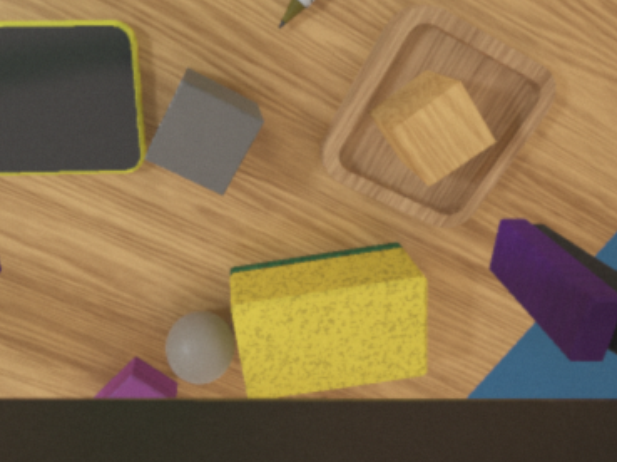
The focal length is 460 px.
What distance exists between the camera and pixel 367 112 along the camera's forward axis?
244 millimetres

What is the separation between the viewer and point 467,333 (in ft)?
1.08

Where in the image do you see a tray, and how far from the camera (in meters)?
[490,84], 0.249 meters

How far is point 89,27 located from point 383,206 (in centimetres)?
18.1

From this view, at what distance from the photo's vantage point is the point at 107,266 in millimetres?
260

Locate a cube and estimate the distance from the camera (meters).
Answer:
(204, 133), 0.196 meters

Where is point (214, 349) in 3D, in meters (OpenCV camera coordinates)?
(-0.052, 0.064, 0.257)

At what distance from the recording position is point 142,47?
0.687 feet

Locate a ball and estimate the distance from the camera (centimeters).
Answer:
[199, 347], 25.4 centimeters

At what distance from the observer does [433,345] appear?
32.9 cm

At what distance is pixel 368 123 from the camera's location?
246mm

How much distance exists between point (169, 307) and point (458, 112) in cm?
19.2

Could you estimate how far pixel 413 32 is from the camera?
0.23m

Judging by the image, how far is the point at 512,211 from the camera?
29.1cm

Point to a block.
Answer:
(432, 126)

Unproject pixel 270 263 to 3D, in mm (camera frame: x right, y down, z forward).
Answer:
(-23, 19, 274)

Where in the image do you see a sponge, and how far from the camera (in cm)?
(330, 320), 25.5 cm
